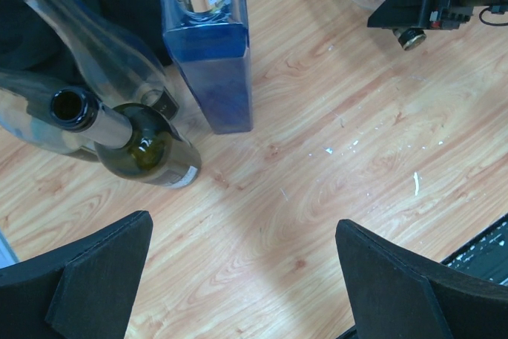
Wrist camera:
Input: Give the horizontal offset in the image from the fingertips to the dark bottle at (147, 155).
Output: About 0.089 meters to the left.
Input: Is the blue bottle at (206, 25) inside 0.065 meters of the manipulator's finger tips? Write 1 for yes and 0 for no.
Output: 0
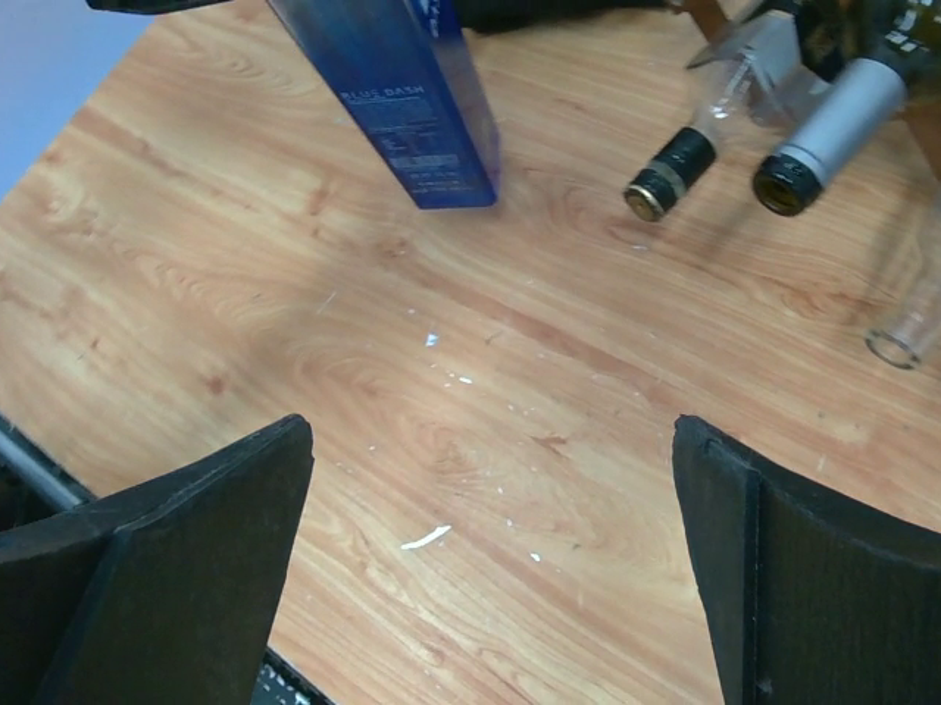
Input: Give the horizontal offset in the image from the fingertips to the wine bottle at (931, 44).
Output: About 0.180 meters to the right.
